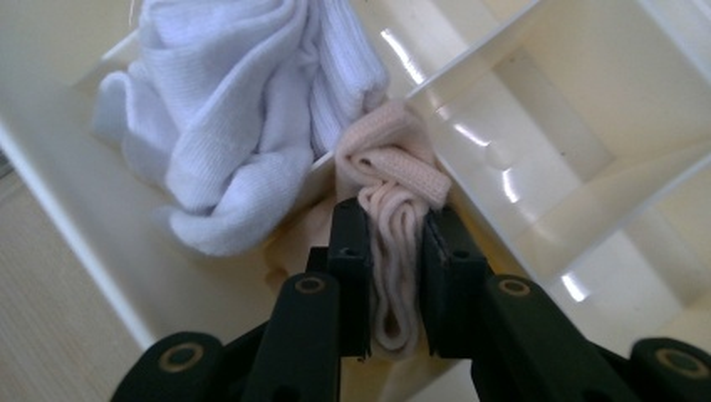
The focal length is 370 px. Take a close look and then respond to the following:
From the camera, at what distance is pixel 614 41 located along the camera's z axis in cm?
10.2

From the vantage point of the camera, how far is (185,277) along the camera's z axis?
0.273 feet

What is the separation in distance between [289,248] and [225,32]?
0.061 meters

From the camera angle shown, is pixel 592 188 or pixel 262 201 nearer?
pixel 262 201

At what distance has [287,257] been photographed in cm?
10.8

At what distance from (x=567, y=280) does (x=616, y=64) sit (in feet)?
0.241

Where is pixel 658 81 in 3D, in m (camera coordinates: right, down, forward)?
(0.083, -0.033, 0.100)

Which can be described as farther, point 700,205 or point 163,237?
point 700,205

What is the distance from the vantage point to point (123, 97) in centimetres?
8.8

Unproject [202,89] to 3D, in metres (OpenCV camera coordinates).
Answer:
(-0.029, -0.021, 0.070)

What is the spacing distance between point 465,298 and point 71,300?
0.152m

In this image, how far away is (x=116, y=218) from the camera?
76 millimetres

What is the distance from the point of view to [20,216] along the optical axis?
0.145m

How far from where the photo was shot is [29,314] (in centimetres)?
14.2

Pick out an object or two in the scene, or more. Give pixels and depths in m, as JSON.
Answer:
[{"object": "folded pink sock", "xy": [394, 201], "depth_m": 0.076}, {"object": "bunched white sock", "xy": [243, 109], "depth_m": 0.076}]

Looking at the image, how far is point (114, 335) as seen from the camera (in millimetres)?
140

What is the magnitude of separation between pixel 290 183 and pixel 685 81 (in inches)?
4.10
